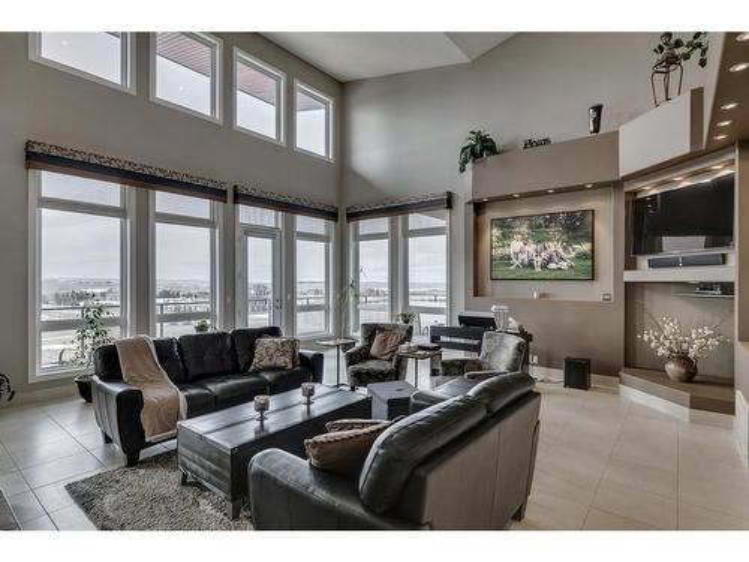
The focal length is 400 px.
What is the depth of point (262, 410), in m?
2.73
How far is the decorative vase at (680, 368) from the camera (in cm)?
437.5
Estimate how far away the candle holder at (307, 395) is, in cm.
309.6
